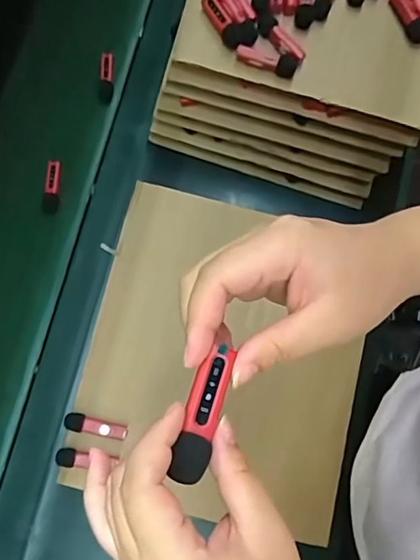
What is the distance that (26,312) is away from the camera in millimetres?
625

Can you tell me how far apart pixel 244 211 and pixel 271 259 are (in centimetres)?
37.6

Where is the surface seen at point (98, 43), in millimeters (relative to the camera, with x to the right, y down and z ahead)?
(-153, -314, 747)

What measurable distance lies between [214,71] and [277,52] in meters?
0.072

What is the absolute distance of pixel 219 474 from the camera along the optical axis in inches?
8.64

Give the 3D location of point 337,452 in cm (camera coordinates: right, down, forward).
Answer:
(14.6, 20.0, 56.1)

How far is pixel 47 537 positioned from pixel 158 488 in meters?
0.447

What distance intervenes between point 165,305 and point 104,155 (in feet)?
0.827

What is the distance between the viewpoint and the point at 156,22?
78.3 centimetres

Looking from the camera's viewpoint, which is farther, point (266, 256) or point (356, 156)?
point (356, 156)

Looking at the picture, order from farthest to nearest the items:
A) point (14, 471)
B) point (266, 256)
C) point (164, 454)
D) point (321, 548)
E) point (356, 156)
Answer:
point (356, 156) → point (14, 471) → point (321, 548) → point (266, 256) → point (164, 454)

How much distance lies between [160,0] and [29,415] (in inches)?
23.65

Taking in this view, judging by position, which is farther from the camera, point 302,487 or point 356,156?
point 356,156

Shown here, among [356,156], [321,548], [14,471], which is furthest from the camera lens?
[356,156]

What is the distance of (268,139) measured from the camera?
65.9 centimetres

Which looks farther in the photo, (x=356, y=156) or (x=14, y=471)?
(x=356, y=156)

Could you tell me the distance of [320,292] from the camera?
0.788ft

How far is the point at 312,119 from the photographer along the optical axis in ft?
2.040

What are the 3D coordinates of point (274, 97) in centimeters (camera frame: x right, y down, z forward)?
(7.2, -19.8, 60.9)

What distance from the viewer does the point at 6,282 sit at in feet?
2.033

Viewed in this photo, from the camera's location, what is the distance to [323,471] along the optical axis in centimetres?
55.4

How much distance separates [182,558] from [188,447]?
0.047 metres

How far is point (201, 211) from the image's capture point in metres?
0.594
